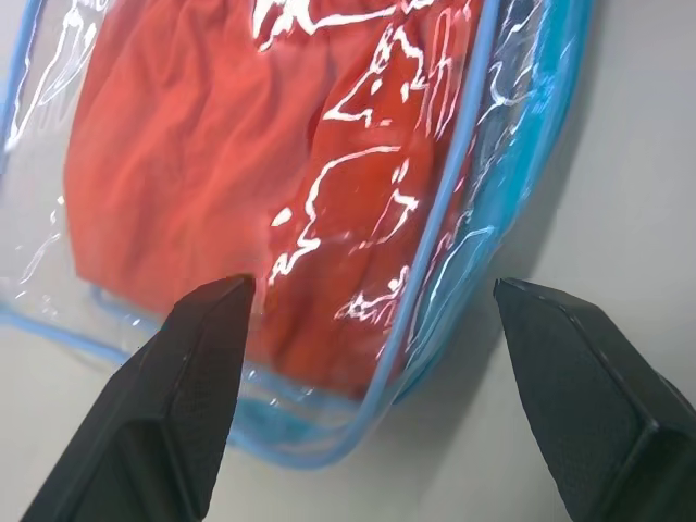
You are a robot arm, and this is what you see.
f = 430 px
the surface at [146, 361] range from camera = 64 millimetres
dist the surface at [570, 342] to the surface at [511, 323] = 34 millimetres
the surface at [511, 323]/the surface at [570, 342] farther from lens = The surface at [511, 323]
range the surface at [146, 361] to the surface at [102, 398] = 10 millimetres
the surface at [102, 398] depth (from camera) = 65 millimetres
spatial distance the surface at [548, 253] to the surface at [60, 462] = 111 millimetres
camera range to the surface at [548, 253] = 110 millimetres
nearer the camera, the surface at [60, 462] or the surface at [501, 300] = The surface at [60, 462]
